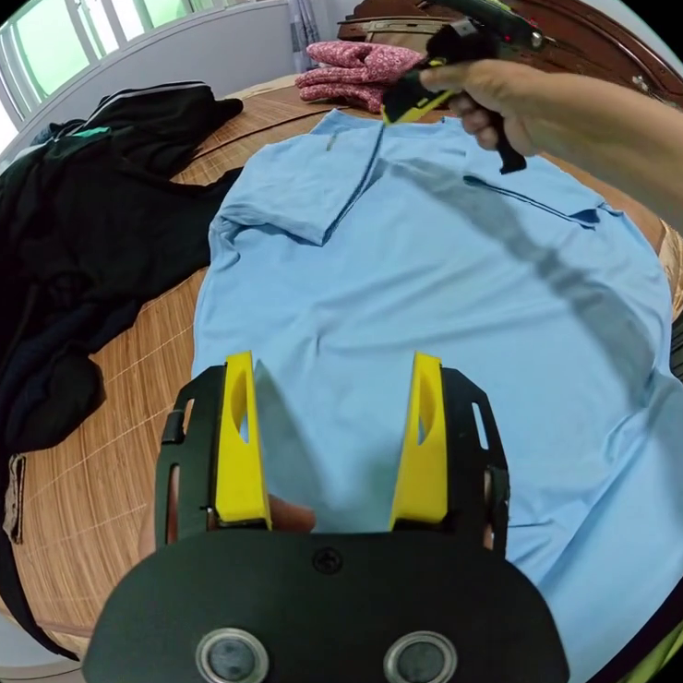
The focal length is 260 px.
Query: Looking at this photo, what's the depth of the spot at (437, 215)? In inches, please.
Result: 10.6 inches.
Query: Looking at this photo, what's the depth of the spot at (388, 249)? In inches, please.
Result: 9.7 inches.
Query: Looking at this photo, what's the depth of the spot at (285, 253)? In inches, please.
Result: 10.0 inches.
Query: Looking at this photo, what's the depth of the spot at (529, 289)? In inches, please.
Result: 8.2 inches.
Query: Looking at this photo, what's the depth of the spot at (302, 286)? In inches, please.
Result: 9.1 inches.
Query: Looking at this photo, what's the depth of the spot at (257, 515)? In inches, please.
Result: 2.2 inches.
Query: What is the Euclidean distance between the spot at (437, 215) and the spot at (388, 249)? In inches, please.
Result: 3.4 inches.
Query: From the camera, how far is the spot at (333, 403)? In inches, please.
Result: 7.0 inches.
